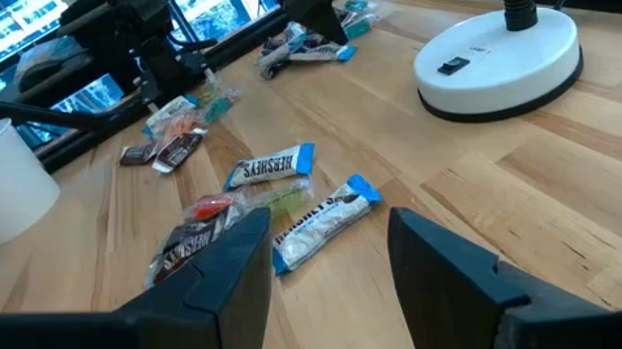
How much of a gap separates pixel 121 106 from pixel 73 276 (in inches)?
15.53

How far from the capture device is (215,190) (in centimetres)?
41.7

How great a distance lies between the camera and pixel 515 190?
26.8 cm

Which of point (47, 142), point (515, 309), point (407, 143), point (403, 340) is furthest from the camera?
point (47, 142)

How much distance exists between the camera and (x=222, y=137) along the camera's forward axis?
49.9cm

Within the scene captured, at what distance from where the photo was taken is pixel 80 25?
39.81 inches

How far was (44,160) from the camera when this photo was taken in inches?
26.78

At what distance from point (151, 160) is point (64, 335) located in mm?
540

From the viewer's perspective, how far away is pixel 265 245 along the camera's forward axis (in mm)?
88

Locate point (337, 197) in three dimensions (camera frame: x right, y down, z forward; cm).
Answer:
(1.9, 1.6, 31.1)

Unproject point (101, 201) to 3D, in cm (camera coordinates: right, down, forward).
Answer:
(-26.2, 3.3, 51.5)

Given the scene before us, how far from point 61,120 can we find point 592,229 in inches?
27.42

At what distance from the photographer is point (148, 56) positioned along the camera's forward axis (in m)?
0.651

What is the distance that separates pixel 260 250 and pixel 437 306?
3.5cm

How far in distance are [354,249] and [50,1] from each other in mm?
3784

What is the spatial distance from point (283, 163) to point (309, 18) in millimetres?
205

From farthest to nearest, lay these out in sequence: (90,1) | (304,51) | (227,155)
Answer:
(90,1)
(304,51)
(227,155)

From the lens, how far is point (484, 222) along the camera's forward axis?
261mm

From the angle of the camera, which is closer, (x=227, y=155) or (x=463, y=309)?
(x=463, y=309)

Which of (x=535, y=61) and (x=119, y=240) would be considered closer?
(x=535, y=61)

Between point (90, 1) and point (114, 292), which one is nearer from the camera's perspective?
point (114, 292)

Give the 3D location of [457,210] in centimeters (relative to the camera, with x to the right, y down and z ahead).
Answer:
(9.3, 2.3, 27.6)

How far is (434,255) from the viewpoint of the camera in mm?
80
